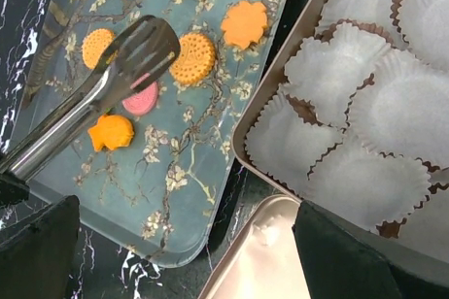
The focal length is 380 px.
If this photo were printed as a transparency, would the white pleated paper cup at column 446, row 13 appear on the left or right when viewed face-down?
left

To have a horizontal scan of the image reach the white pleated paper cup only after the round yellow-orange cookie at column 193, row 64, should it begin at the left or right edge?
left

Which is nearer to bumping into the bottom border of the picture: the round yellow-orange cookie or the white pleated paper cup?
the round yellow-orange cookie

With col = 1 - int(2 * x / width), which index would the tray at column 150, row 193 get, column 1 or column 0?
column 1

